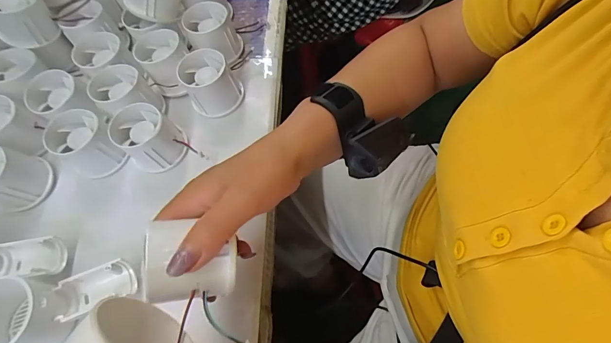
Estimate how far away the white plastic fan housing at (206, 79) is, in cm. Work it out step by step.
Edges: (192, 50), (228, 114)
True size ≈ 7.9 cm
Size in the image = √((228 - 192)² + (114 - 50)²) = 73 px
Focal length ≈ 350 px
Distance = focal length · true size / size in the image = 350 · 7.9 / 73 = 37.9 cm
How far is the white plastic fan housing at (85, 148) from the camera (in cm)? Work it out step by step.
Edges: (54, 117), (114, 173)
True size ≈ 8.4 cm
Size in the image = √((114 - 54)² + (173 - 117)²) = 82 px
Distance = focal length · true size / size in the image = 350 · 8.4 / 82 = 35.9 cm
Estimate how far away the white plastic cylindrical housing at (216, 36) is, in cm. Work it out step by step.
Edges: (227, 7), (228, 63)
True size ≈ 6.6 cm
Size in the image = √((228 - 227)² + (63 - 7)²) = 56 px
Distance = focal length · true size / size in the image = 350 · 6.6 / 56 = 41.2 cm
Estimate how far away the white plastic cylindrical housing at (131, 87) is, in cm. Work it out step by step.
Edges: (86, 92), (157, 88)
True size ≈ 7.4 cm
Size in the image = √((157 - 86)² + (92 - 88)²) = 71 px
Distance = focal length · true size / size in the image = 350 · 7.4 / 71 = 36.5 cm
